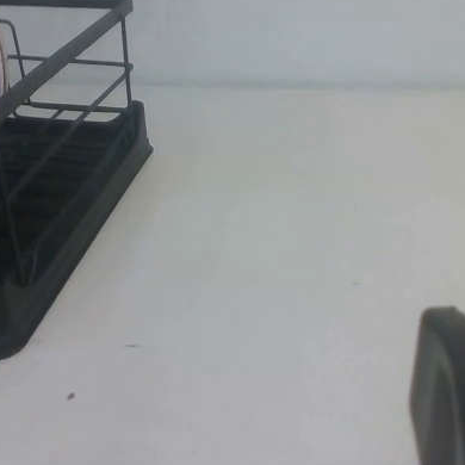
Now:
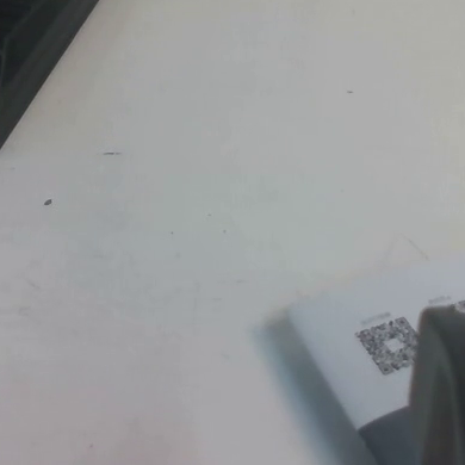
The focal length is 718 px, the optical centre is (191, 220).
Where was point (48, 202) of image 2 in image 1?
[70, 395]
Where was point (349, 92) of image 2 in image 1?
[355, 284]
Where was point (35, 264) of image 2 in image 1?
[56, 461]
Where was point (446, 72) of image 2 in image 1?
[445, 265]
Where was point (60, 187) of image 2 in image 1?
[82, 381]
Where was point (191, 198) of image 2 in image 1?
[207, 392]
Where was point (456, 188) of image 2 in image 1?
hidden
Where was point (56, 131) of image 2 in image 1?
[80, 324]
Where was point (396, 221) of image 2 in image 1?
[405, 417]
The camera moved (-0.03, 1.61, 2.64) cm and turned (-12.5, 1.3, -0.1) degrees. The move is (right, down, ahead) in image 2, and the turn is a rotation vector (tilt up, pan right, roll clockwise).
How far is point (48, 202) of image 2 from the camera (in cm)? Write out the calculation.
Match in image 1: (70, 395)
Lens distortion: small
Corrected for the turn = (70, 395) rotated by (12.5, -1.3, 0.1) degrees = (57, 235)
Shift in y = 235 − 202 = 33 px
Pixels from centre = 235 − 220 = 15 px
Depth = (focal length × move down − pixels from centre × move ahead) / shift = (718 × 1.61 − 15 × 2.64) / 33 = (1155.98 − 39.6) / 33 = 1116.38 / 33 = 33.8 cm
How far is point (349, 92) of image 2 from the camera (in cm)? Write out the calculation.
Match in image 1: (355, 284)
Lens distortion: small
Corrected for the turn = (355, 284) rotated by (12.5, -1.3, 0.1) degrees = (339, 127)
Shift in y = 127 − 92 = 35 px
Pixels from centre = 127 − 220 = -93 px
Depth = (focal length × move down − pixels from centre × move ahead) / shift = (718 × 1.61 − (-93) × 2.64) / 35 = (1155.98 − (-245.52)) / 35 = 1401.5 / 35 = 40.0 cm
